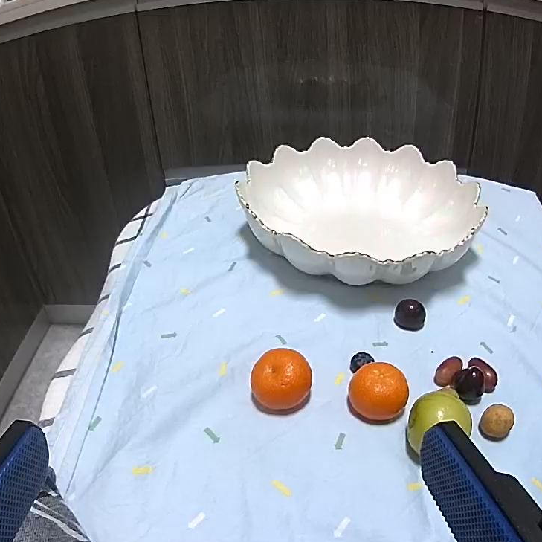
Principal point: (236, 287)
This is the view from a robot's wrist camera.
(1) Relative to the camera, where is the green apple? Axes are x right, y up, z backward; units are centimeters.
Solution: 14.0, -7.5, -28.2
